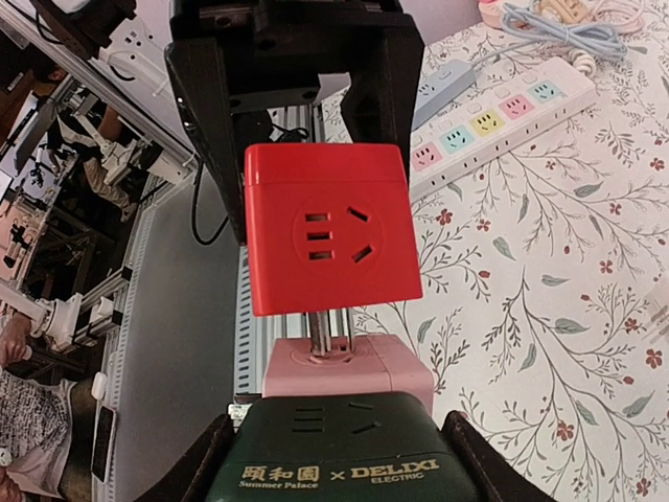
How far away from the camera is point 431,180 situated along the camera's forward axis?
1.241 ft

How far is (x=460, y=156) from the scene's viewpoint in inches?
14.26

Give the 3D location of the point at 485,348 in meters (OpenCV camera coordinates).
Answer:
(0.133, 0.088, 0.289)

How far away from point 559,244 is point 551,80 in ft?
0.674

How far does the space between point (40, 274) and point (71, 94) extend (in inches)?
116.09

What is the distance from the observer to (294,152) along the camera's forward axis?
119 mm

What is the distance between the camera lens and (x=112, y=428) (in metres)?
0.516

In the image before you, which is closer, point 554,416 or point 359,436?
point 359,436

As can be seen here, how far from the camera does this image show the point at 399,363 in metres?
0.124

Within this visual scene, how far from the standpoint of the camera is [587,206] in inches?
11.29

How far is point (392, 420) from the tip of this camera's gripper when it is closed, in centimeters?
1.8

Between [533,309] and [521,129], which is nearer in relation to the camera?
[533,309]

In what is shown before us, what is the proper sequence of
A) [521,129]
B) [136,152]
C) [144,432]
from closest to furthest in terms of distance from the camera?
[521,129] → [144,432] → [136,152]

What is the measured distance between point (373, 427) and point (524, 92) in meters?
0.410

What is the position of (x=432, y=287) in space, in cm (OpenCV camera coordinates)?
(9.6, 3.7, 34.6)

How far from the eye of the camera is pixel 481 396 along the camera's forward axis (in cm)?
27.1

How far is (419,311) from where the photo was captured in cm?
34.1

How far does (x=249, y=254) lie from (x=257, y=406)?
48mm

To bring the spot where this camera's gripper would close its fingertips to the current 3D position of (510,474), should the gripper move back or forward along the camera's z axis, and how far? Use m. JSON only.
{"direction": "back", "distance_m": 0.035}

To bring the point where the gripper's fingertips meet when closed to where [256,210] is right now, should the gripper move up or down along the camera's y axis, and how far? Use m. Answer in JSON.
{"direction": "up", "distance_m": 0.065}

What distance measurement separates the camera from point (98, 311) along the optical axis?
719 millimetres

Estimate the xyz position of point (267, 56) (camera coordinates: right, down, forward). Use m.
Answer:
(-0.029, -0.083, 0.137)

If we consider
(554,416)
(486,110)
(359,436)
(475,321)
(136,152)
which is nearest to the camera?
(359,436)

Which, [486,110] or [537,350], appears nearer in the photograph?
[537,350]

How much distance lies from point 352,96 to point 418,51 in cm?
4.6

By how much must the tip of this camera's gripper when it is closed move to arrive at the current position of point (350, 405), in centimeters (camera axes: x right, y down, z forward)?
(0.3, -0.7, 0.4)

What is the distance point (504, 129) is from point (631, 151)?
5.87 inches
